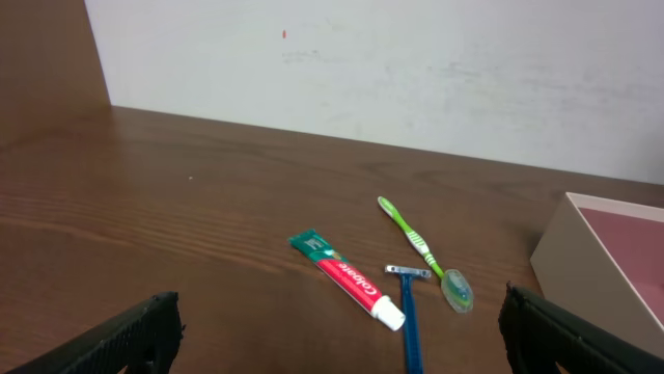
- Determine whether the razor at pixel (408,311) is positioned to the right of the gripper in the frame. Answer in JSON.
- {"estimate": true}
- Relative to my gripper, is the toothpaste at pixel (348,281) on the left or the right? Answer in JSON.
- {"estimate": "right"}
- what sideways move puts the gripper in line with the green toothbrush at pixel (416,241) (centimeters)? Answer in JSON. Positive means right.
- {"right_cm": 8.9}
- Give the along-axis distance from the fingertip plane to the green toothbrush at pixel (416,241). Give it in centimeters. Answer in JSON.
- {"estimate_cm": 23.5}
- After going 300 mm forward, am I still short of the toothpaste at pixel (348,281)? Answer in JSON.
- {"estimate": false}
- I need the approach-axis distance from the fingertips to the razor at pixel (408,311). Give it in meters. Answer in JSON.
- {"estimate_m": 0.146}
